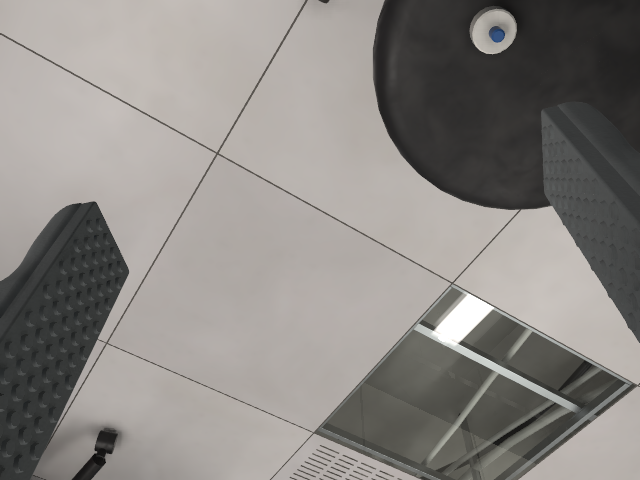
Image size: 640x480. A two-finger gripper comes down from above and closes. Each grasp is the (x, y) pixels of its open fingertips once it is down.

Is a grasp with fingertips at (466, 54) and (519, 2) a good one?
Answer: Yes

